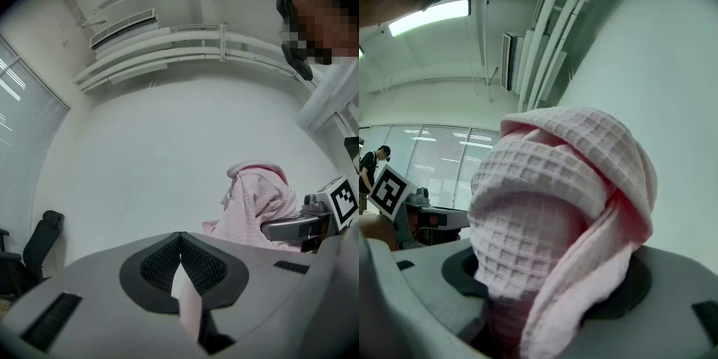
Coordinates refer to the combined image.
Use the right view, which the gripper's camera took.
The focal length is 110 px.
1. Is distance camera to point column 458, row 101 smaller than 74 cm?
no
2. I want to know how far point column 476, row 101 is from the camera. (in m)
Point column 476, row 101 sits 1.899 m from the camera.
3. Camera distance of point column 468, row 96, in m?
Measured from the camera, point column 468, row 96 is 1.854 m away.
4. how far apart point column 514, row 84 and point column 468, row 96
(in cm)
From point column 514, row 84 to point column 468, row 96 it is 113.9 cm.
